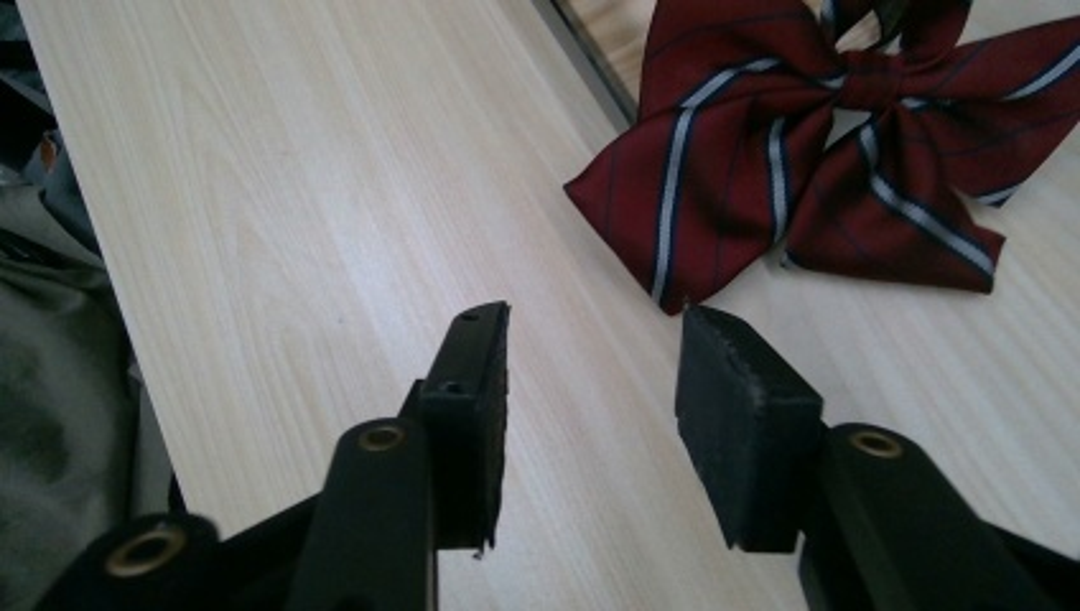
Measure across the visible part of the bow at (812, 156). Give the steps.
Actual size ≈ 13.6 cm
Endpoints: (599, 156), (1045, 156)
Apparent size = 1045 - 599 = 446 px
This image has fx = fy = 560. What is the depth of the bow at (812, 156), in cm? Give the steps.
Depth = focal length · actual size / apparent size = 560 · 13.6 / 446 = 17.1 cm
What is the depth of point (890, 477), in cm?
6.1
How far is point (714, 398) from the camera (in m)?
0.081
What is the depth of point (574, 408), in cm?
20.7
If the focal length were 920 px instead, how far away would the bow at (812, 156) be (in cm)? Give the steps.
Depth = focal length · actual size / apparent size = 920 · 13.6 / 446 = 28.1 cm
